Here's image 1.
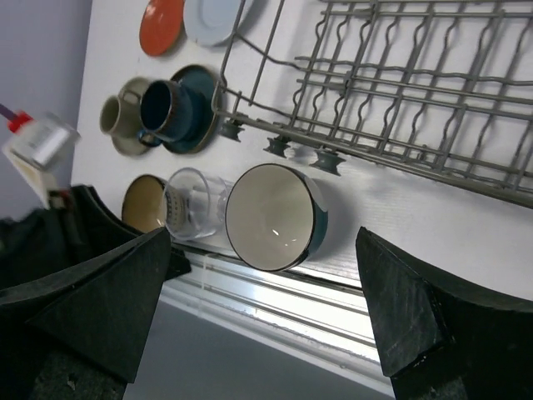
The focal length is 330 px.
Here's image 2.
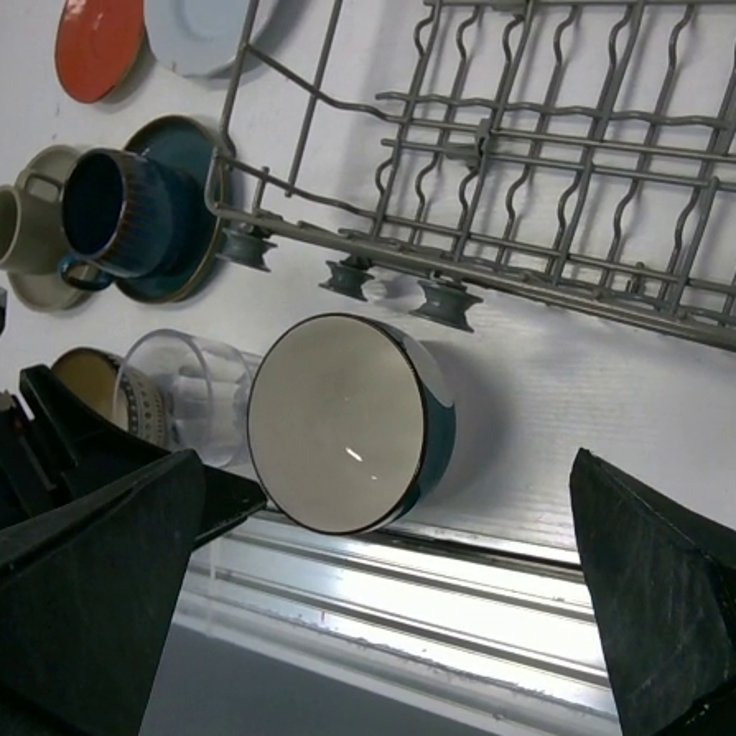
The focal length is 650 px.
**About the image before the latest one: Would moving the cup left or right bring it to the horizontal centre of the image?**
right

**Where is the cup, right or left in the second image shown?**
left

